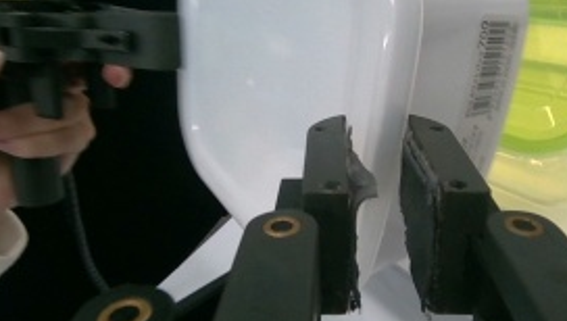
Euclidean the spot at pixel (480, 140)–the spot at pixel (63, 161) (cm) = 23.0
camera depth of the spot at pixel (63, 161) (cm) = 27.6
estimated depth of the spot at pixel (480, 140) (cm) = 15.3
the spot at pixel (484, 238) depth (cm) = 6.9
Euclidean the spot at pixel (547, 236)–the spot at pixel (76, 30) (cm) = 20.1
